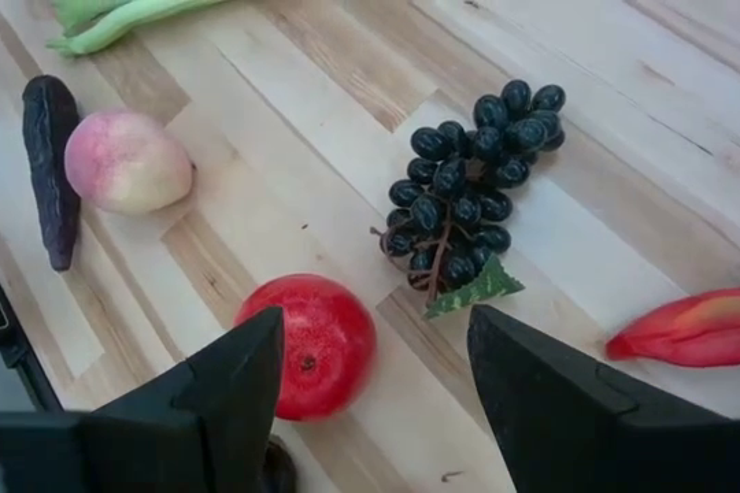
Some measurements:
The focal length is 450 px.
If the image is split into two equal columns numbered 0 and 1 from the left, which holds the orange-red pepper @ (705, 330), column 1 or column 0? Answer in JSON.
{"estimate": "column 1"}
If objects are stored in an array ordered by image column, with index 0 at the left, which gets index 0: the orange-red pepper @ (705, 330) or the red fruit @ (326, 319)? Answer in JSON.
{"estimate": "the red fruit"}
